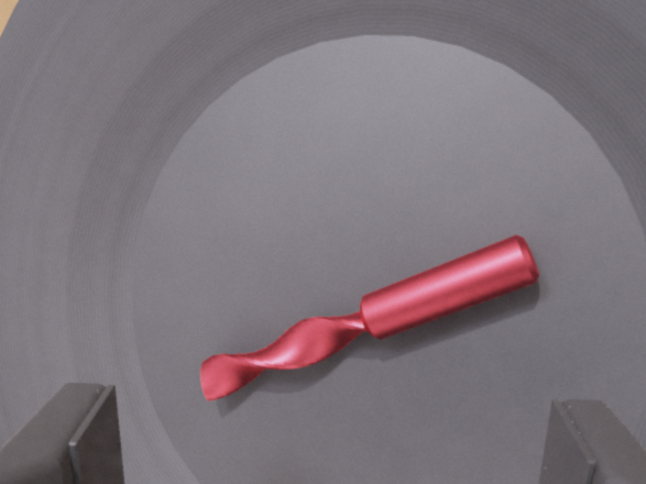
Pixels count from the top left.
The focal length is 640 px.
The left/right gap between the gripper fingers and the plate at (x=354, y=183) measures 0.4 cm right.
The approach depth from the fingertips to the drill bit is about 2.9 cm.
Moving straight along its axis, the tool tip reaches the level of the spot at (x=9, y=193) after 6.6 cm.
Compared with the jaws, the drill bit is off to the right.
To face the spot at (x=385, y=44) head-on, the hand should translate 1.1 cm right and 6.5 cm up.
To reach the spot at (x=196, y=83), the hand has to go left.
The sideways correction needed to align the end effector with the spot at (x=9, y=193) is 8.4 cm left.
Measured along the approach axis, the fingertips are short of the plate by 4.9 cm.
